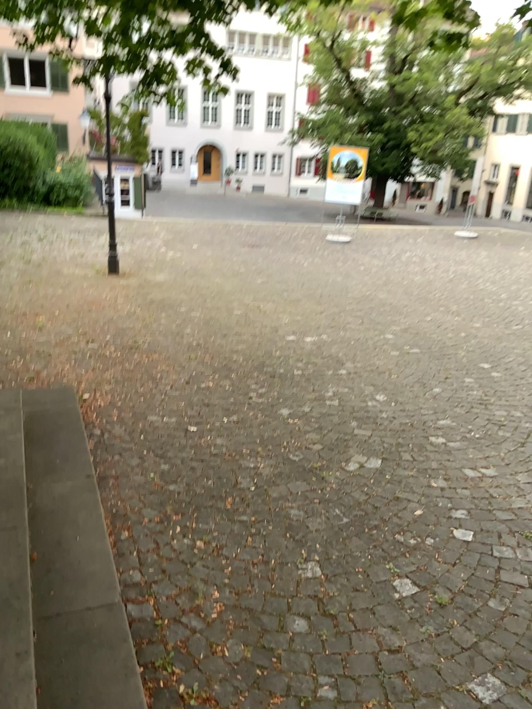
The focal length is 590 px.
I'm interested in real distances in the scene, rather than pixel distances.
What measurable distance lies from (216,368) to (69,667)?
3201mm

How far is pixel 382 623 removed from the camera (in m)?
2.27

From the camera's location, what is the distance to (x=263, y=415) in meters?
4.08

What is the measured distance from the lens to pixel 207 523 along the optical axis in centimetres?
284

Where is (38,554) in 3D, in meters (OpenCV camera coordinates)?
(-0.93, 0.83, 2.42)

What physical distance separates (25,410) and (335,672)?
90.2 inches

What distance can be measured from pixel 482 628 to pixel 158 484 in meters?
1.70

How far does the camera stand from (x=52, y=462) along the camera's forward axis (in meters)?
3.07

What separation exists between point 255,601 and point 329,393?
7.76 ft

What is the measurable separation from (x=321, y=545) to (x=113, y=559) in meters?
0.93

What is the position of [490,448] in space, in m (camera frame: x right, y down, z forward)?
(1.41, 0.61, 3.72)

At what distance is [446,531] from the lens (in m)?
2.84

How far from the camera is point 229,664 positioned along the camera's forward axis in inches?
80.4

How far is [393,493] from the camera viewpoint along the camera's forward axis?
3182mm

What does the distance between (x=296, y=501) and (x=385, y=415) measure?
54.1 inches

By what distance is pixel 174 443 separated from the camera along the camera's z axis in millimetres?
3631

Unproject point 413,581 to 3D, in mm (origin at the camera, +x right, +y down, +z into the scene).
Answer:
(616, 970, 2496)

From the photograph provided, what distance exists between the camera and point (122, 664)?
1945 millimetres
